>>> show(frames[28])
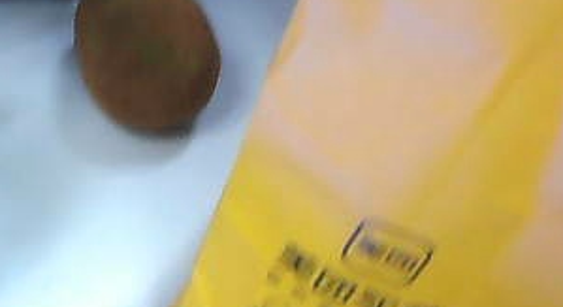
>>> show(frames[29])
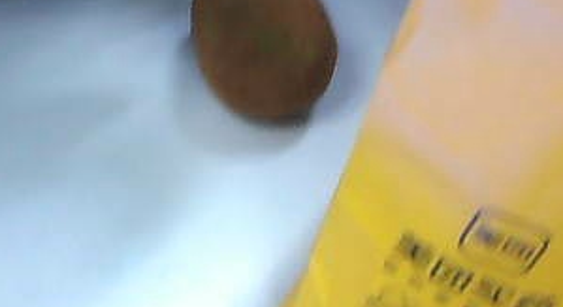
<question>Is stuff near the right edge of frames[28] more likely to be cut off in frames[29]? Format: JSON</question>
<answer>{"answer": "yes"}</answer>
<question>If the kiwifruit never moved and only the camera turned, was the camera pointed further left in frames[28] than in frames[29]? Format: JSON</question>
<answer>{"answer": "no"}</answer>
